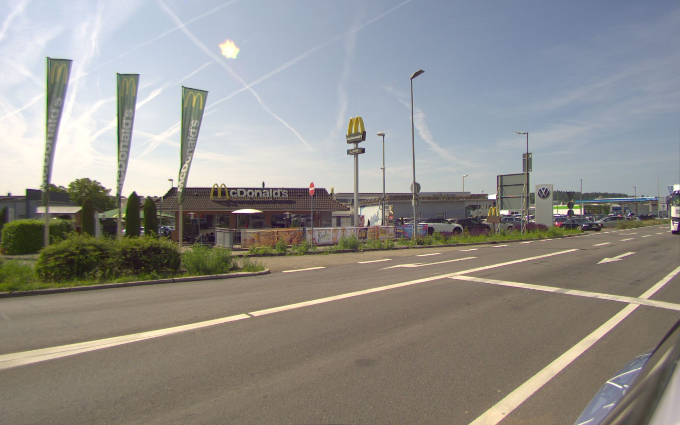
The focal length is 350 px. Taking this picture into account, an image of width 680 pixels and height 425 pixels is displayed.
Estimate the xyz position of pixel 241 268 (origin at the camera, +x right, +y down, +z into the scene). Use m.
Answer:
(-2.58, 1.58, 9.62)

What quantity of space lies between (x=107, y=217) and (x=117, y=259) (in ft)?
82.4

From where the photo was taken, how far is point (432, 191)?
42491 millimetres

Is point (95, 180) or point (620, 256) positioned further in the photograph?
point (95, 180)

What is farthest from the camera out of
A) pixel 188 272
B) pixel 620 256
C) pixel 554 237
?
pixel 554 237

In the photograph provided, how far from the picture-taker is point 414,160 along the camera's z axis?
18.6 metres

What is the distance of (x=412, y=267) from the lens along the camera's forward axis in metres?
10.1

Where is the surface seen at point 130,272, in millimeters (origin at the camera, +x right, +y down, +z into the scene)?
(-5095, 1540, 8724)

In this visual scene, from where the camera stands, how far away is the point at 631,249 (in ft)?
48.6

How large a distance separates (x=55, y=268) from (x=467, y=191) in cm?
4162

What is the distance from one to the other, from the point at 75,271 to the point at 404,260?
933 cm

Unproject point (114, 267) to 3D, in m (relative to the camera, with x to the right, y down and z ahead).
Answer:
(-5.44, 1.41, 8.66)

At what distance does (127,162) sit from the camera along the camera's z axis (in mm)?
18053

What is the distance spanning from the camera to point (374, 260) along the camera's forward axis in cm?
1219

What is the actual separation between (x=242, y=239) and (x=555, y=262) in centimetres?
1408

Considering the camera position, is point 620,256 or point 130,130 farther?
point 130,130

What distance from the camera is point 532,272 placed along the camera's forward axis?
29.2 feet

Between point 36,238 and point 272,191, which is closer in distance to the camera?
point 36,238

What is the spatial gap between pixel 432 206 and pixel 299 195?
760 inches

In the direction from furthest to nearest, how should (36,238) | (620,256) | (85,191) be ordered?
1. (85,191)
2. (36,238)
3. (620,256)

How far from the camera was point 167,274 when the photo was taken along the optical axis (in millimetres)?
8766

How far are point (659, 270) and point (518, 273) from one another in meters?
3.89

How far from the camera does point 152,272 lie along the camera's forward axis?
8.43 m
